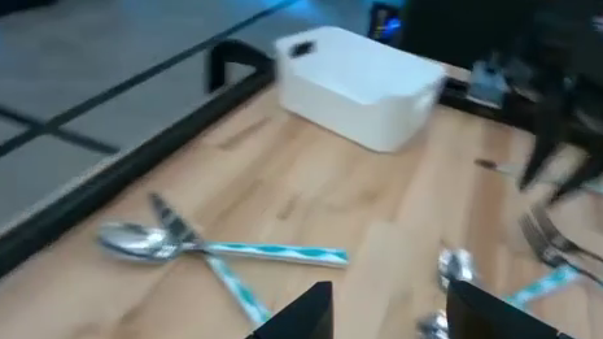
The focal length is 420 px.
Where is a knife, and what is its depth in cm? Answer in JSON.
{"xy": [174, 224], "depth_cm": 37.2}
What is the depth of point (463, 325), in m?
0.09
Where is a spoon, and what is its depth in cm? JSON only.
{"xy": [143, 243], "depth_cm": 33.3}
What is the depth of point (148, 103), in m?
2.03
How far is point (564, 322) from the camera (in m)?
0.37
